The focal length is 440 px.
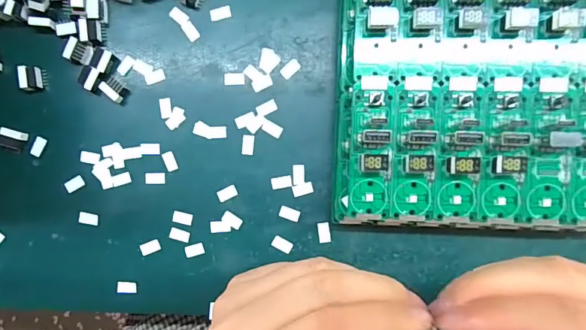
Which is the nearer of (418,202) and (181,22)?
(418,202)

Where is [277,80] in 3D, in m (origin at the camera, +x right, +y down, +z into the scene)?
(-0.010, -0.049, 0.258)

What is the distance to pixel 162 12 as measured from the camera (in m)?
0.255

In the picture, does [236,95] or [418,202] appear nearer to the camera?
[418,202]

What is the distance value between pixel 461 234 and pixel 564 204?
51 mm

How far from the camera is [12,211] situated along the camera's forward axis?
246 millimetres

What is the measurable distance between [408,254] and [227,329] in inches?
5.25

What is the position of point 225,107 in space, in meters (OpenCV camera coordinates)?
(-0.041, -0.033, 0.255)

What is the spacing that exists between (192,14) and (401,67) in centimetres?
12.1

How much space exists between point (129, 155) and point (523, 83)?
21.3 cm

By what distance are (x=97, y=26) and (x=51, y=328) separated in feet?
3.080

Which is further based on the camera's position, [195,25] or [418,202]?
[195,25]

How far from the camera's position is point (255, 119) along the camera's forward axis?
0.257 m

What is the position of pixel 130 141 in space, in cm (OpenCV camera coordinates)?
(-9.7, -1.4, 25.1)

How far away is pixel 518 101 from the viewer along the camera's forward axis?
0.236 meters

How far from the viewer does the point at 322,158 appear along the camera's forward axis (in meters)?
0.259

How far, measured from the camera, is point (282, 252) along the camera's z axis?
254 mm

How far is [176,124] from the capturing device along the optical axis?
25.3 cm

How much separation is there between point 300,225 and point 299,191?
2.0 cm

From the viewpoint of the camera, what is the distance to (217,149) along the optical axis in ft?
0.835

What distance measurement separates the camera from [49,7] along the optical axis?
240mm
